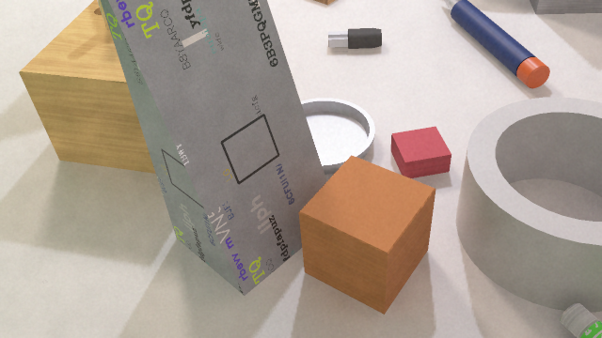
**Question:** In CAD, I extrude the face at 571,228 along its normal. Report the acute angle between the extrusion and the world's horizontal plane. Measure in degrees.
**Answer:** 90

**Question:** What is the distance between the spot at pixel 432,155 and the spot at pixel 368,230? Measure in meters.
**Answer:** 0.098

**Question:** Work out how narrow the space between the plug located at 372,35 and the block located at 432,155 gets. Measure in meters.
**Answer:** 0.113

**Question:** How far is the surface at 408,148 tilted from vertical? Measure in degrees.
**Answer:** 90

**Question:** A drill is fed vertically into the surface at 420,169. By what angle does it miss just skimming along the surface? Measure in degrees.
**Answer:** 0

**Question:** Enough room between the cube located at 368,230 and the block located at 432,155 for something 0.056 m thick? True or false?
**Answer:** False.

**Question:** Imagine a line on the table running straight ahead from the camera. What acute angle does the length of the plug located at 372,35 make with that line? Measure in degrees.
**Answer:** 84

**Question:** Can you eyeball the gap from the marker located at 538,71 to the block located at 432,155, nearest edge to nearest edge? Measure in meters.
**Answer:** 0.084

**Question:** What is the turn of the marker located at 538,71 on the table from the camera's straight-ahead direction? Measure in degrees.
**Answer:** 15

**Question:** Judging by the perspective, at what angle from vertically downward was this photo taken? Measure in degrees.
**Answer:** 47

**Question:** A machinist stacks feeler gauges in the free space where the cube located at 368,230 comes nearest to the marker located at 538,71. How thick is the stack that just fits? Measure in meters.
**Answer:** 0.158

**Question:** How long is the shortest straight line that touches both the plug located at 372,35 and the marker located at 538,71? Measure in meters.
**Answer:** 0.061

